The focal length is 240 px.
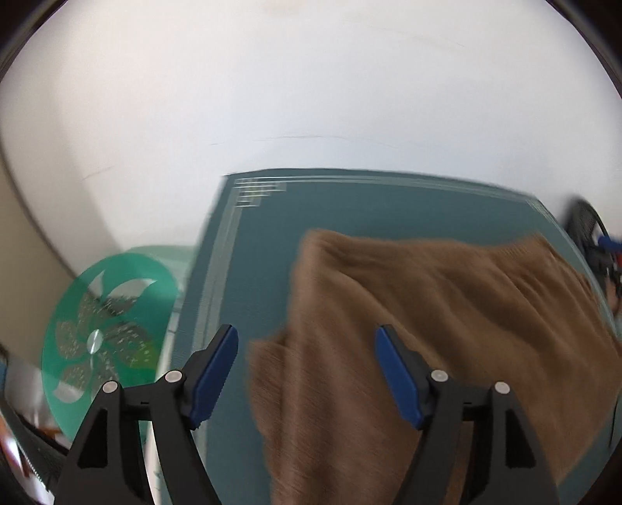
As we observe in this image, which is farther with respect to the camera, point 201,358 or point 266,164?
point 266,164

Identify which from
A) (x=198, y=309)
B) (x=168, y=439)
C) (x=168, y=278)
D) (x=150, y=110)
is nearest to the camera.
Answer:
(x=168, y=439)

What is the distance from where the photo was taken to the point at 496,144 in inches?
10.82

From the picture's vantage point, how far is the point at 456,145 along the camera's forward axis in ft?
0.969

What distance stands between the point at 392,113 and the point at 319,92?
10.7cm

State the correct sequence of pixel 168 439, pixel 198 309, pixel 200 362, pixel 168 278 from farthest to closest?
pixel 168 278 → pixel 198 309 → pixel 200 362 → pixel 168 439

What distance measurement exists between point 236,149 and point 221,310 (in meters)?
0.257

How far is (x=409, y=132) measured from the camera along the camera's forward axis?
29.3cm

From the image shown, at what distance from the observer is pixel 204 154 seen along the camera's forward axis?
34.2 cm

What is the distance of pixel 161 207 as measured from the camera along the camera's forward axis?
16.96 inches

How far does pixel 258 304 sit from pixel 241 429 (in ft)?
0.361

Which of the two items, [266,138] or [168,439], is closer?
[168,439]

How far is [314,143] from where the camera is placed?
1.047 feet

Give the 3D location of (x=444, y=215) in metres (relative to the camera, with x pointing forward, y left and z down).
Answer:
(0.276, -0.181, -0.064)

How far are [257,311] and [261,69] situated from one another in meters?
0.310

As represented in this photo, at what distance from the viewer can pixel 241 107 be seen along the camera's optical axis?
28.3cm

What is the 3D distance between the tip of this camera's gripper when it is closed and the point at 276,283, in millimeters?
101

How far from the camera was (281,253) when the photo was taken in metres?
0.251

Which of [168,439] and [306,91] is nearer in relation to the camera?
[168,439]

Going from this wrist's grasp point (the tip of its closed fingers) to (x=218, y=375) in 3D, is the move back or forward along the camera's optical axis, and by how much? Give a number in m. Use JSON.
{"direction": "back", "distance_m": 0.049}

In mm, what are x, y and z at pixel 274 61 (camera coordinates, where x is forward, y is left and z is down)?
(235, 44, -270)

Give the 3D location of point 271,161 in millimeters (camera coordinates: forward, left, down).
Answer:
(345, 55, -158)

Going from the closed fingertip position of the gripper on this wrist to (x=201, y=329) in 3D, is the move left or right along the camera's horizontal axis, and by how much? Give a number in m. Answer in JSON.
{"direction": "left", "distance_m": 0.093}

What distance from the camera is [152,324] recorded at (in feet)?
1.206

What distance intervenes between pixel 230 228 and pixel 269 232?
0.169 feet

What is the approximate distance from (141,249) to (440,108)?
2.314 feet

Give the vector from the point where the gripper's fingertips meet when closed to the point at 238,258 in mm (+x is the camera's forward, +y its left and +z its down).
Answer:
(116, 73, -40)
